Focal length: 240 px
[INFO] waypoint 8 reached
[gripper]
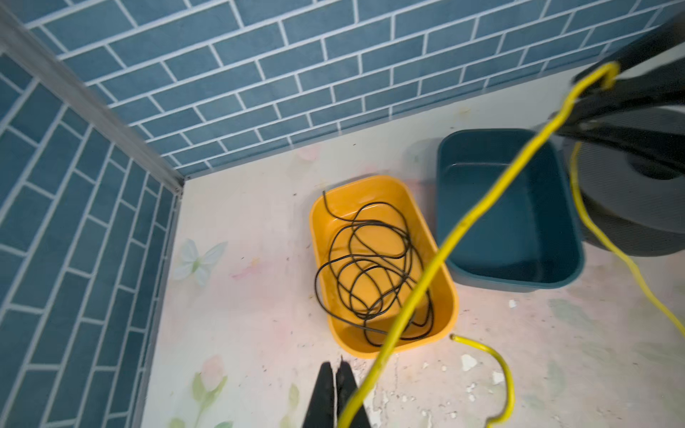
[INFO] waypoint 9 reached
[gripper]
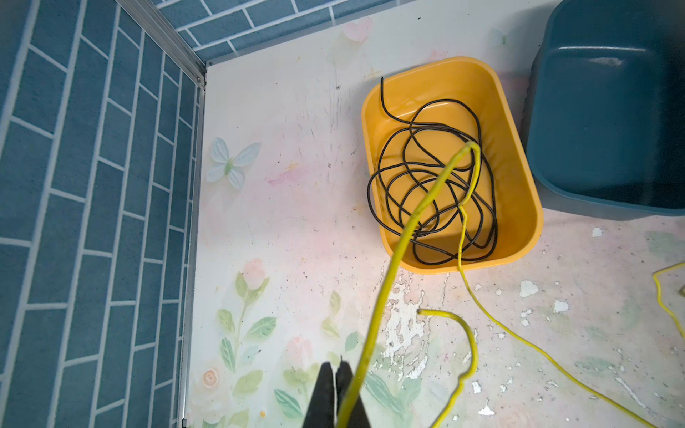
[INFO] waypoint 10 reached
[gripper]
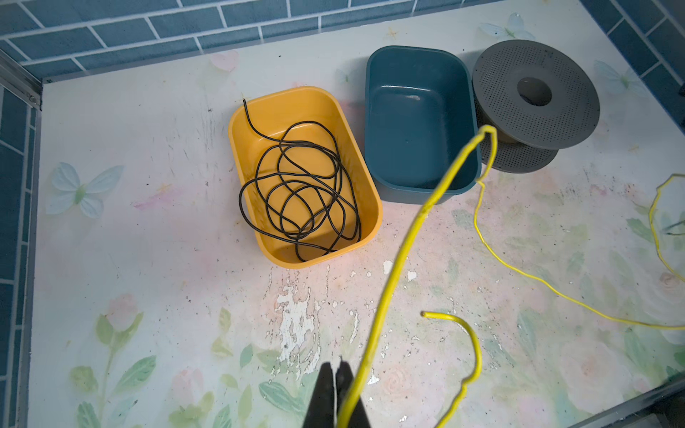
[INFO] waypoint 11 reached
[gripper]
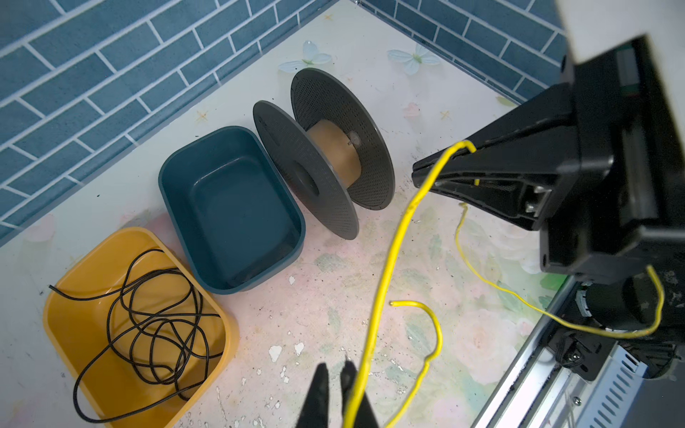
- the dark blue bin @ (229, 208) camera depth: 0.423 meters.
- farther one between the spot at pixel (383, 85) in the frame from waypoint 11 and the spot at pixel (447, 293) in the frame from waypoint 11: The spot at pixel (383, 85) in the frame from waypoint 11.
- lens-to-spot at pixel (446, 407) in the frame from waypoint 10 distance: 0.310 meters.
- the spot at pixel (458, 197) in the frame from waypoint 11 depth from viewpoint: 0.164 meters.
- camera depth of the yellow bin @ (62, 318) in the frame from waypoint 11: 0.325 meters.
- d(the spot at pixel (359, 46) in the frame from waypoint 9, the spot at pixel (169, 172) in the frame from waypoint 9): 0.409 meters.
